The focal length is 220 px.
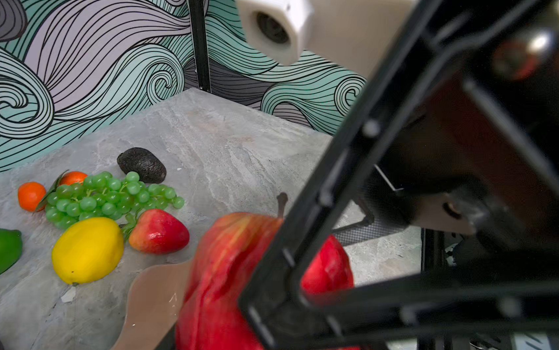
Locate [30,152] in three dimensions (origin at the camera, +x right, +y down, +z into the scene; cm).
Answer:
(-50.9, -4.3, 42.9)

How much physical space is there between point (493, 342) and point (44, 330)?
52.3 cm

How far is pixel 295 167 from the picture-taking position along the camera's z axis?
0.489 m

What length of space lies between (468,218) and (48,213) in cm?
44.3

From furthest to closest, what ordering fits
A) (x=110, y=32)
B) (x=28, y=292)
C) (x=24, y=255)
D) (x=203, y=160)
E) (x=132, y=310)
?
(x=110, y=32)
(x=203, y=160)
(x=24, y=255)
(x=28, y=292)
(x=132, y=310)

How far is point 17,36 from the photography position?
1.244 feet

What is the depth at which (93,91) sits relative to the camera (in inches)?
19.94

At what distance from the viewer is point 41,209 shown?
329 millimetres

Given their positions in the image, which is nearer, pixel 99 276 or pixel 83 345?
pixel 83 345

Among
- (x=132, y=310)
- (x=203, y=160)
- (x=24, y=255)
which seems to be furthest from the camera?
(x=203, y=160)

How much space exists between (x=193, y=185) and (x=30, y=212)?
251 mm

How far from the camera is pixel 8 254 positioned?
257mm

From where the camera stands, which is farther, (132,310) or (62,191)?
(62,191)

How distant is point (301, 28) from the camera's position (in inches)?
3.61

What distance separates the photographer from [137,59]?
57.6 cm

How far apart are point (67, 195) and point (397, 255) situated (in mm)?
500

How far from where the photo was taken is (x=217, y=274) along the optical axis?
60 mm

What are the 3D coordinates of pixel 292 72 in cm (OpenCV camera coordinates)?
(3.3, -26.9, 64.8)

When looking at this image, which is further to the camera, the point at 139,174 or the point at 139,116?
the point at 139,116

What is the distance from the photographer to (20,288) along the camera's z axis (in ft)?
0.825

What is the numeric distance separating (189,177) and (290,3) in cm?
39.2

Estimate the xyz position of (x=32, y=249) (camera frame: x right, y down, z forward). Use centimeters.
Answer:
(-34.9, 9.8, 28.8)

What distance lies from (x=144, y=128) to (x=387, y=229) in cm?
58.1
